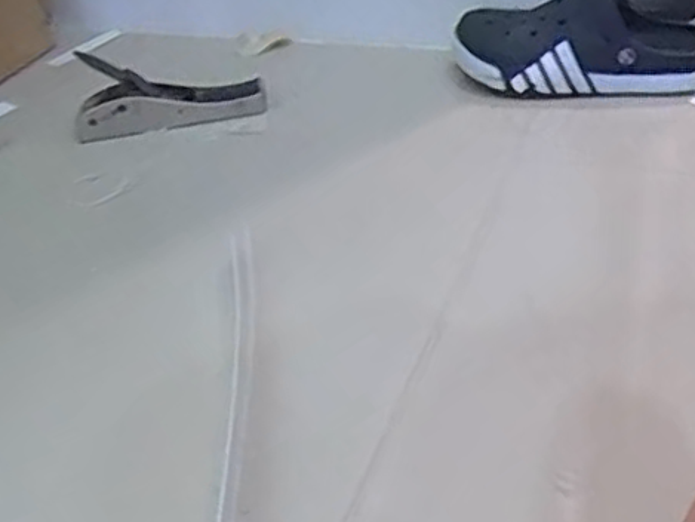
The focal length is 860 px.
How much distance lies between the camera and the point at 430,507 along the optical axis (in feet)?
1.69

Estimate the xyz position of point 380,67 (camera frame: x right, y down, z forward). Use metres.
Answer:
(0.039, -0.230, 1.023)

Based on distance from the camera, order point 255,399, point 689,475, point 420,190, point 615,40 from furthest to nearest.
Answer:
point 615,40, point 420,190, point 255,399, point 689,475

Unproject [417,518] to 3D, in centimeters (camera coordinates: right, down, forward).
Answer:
(4.1, 15.1, 50.9)

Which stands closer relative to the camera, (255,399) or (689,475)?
(689,475)

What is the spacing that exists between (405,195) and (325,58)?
0.36 meters

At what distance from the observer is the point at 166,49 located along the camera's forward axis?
1122mm

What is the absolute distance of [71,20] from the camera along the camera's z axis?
1370 millimetres

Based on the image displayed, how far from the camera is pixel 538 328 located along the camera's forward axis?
0.62 m

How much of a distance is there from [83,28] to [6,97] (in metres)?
0.40

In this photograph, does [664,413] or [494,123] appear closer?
[664,413]

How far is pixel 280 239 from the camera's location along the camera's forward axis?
0.70 metres

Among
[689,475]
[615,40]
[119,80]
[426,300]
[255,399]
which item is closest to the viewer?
[689,475]

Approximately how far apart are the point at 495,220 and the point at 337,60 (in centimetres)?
40.8

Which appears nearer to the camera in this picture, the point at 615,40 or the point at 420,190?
the point at 420,190

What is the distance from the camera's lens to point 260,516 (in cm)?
51.6

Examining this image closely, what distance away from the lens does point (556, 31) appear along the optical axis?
87.2 cm

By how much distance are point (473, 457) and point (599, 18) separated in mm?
513

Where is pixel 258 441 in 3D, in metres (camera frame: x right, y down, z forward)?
(-0.056, 0.114, 0.550)

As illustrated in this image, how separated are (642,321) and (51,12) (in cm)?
105.5

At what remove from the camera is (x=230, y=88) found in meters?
0.94

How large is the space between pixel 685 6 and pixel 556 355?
53.1cm

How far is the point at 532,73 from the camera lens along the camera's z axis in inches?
34.50
